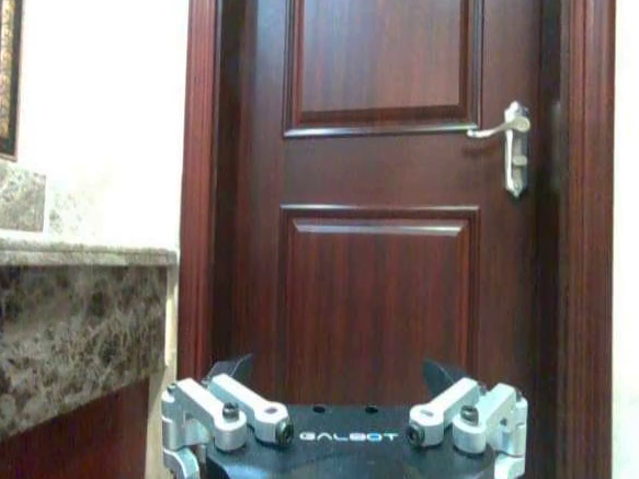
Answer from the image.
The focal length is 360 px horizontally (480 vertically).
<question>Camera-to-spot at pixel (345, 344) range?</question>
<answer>Close to 0.791 meters.</answer>
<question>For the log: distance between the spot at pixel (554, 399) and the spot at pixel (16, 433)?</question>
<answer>I get 0.836 meters.</answer>
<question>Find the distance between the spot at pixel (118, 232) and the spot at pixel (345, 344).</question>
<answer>Just about 0.553 meters.</answer>
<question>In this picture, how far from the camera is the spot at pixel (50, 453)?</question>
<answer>Its depth is about 0.552 meters.</answer>
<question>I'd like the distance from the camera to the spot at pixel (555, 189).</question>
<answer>Roughly 0.654 meters.</answer>
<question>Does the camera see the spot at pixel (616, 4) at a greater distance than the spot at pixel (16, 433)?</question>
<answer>Yes</answer>
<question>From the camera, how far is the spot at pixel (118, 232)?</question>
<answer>0.812 meters or so.</answer>
